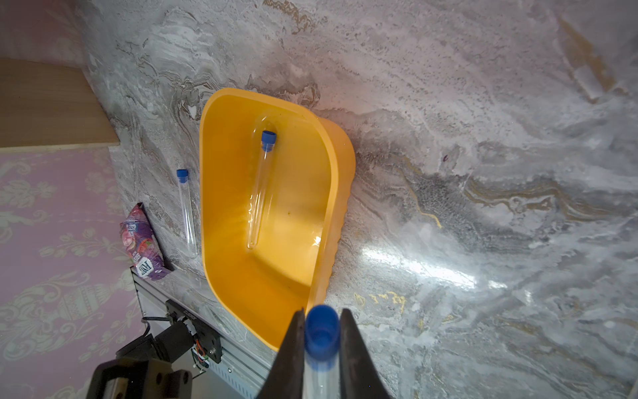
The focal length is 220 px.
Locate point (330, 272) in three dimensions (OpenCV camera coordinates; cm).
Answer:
(1.3, 8.2, 25.4)

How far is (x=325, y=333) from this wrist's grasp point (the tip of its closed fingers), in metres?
0.008

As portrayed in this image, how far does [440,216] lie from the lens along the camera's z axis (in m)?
0.191

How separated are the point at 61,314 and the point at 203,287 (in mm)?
438

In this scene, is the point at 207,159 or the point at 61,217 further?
the point at 61,217

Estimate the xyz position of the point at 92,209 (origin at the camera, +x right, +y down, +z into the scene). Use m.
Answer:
(-0.585, 0.035, 0.577)

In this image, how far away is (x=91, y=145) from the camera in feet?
1.515

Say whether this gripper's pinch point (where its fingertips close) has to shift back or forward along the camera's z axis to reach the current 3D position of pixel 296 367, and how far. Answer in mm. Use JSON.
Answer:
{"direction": "back", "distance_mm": 29}

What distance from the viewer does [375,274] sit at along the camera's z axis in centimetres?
23.7

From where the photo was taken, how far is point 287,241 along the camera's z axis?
0.947 ft

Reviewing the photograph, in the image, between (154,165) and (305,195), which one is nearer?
(305,195)

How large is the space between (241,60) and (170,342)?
1.730ft

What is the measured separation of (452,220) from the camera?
7.37 inches

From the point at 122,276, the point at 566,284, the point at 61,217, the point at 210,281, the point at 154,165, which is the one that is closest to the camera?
the point at 566,284

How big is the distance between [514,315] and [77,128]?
737 millimetres

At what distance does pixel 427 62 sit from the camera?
17.1 cm

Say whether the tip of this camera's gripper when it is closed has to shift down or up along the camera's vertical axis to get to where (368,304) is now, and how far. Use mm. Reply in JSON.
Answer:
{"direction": "down", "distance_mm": 63}

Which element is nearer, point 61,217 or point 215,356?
point 215,356

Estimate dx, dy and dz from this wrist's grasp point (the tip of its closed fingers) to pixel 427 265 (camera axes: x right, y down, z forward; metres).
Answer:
(0.099, 0.010, 0.111)

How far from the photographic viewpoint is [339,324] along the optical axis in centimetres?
8.7

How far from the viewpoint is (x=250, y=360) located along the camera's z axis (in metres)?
0.418

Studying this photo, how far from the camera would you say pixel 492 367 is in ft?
0.645

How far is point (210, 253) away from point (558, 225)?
1.096 ft

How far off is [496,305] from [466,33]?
197mm

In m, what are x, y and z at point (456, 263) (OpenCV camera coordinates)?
(0.118, 0.055, 0.193)

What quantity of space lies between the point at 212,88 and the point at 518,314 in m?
0.398

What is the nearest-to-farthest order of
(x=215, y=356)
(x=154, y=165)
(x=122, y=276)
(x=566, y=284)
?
(x=566, y=284), (x=154, y=165), (x=215, y=356), (x=122, y=276)
